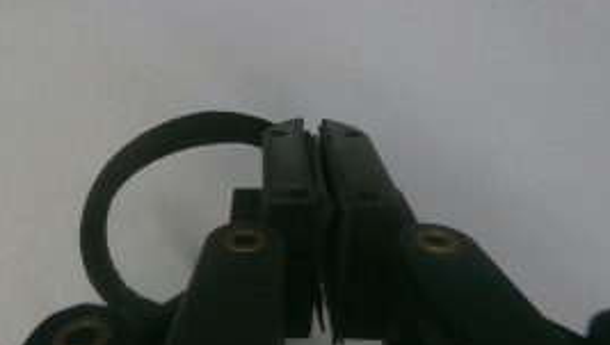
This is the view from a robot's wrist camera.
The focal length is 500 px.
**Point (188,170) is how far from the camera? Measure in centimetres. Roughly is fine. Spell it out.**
Sixteen centimetres

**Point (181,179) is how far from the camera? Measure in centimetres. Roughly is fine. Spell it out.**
Sixteen centimetres

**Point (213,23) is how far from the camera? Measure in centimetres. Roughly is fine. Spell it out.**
Eighteen centimetres

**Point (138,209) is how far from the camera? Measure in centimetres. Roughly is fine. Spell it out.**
Fifteen centimetres

